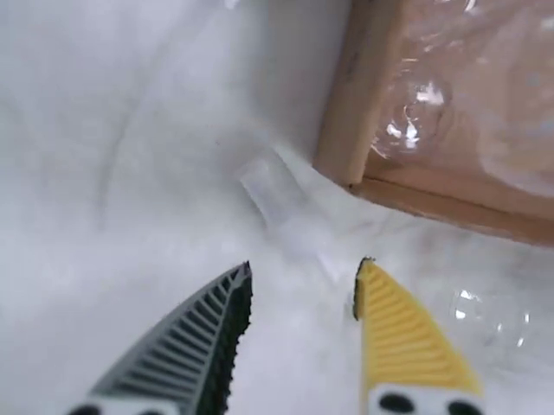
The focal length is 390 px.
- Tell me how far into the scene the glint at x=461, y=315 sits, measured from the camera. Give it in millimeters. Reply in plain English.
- Estimated at 180 millimetres.
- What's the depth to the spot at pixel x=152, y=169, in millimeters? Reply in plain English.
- 155 millimetres.
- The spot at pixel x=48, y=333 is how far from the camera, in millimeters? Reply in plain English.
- Depth: 163 millimetres.
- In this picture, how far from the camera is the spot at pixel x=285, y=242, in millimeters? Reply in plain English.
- It's roughly 165 millimetres from the lens.
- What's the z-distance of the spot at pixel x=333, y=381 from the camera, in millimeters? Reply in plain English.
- I'd say 179 millimetres.
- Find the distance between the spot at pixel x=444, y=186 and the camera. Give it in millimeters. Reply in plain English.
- The camera is 160 millimetres from the spot at pixel x=444, y=186.
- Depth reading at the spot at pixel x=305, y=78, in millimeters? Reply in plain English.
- About 154 millimetres from the camera.
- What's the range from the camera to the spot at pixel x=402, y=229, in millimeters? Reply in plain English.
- It's roughly 170 millimetres from the lens.
